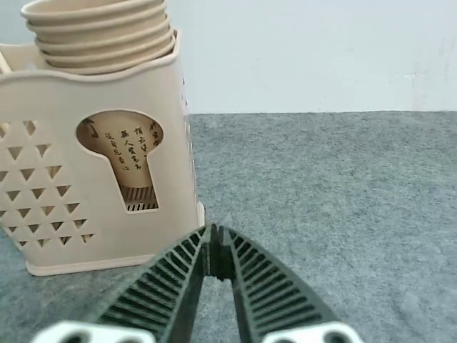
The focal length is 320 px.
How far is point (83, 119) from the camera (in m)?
0.176
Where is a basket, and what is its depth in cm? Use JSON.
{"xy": [107, 164], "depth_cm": 19.7}
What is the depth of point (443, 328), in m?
0.207
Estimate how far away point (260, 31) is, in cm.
40.0
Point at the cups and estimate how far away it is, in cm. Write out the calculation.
Pixel: (100, 32)
Opposite edges: (36, 37), (173, 37)
Apparent size = 173 - 36 = 137 px
Actual size ≈ 6.7 cm
Distance from the camera = focal length * actual size / apparent size = 320 * 6.7 / 137 = 15.6 cm
